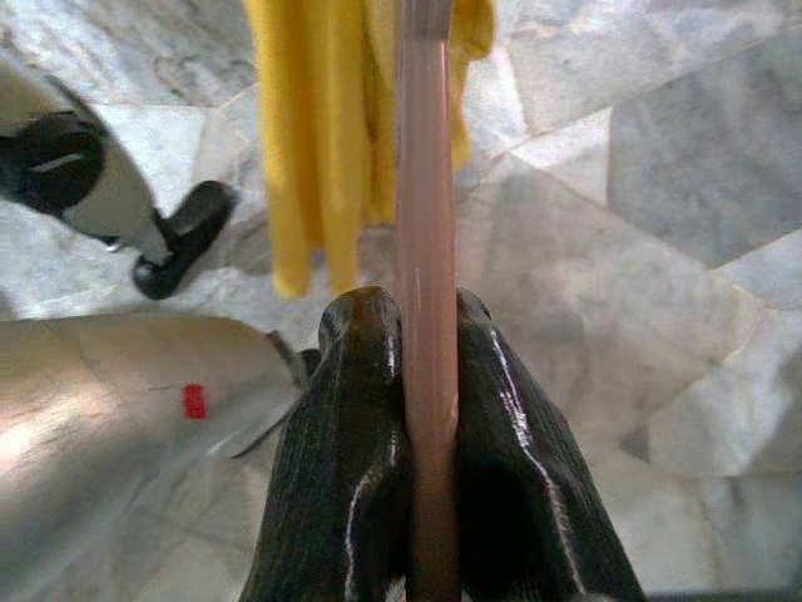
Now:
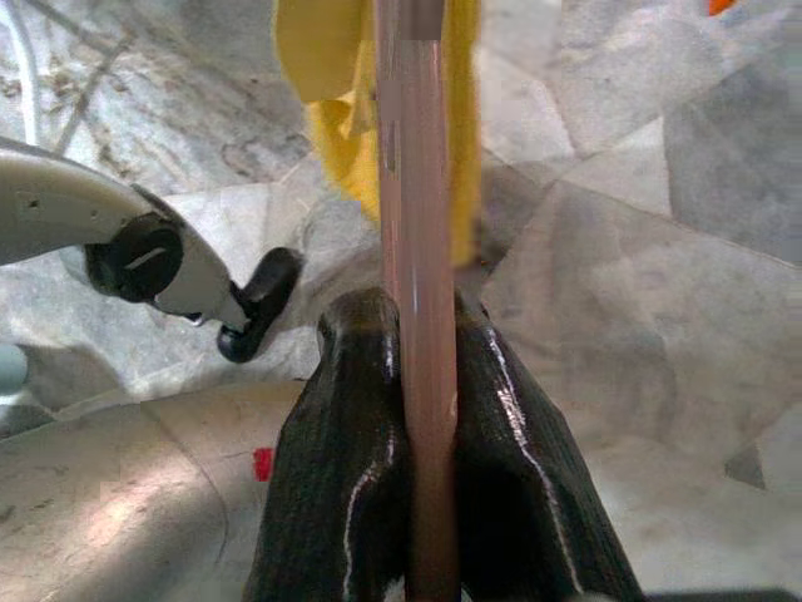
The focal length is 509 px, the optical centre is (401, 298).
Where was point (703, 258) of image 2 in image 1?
[628, 249]
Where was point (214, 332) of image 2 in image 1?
[130, 262]
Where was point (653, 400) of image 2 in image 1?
[567, 376]
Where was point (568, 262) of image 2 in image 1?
[506, 236]
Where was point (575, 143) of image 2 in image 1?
[528, 119]
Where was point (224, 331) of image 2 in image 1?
[142, 262]
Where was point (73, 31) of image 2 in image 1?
out of view
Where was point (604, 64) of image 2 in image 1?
[566, 45]
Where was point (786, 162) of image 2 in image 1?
[710, 169]
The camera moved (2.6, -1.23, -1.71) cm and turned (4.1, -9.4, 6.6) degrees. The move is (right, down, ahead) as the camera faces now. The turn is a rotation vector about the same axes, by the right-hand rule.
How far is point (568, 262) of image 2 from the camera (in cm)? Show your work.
In image 1: (506, 236)
Lens distortion: small
Corrected for the turn = (506, 236) rotated by (-4.1, 9.4, -6.6) degrees = (589, 254)
Parallax in x = 589 - 568 = 21 px
Pixels from centre = 589 - 401 = 188 px
Depth = (focal length × move right - pixels from centre × move ahead) / parallax = (509 × 2.6 - 188 × (-1.71)) / 21 = (1323.4 - (-321.48)) / 21 = 1644.88 / 21 = 78.3 cm
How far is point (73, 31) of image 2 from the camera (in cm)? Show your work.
In image 1: out of view, so can't triangulate
Depth ≈ 97.5 cm
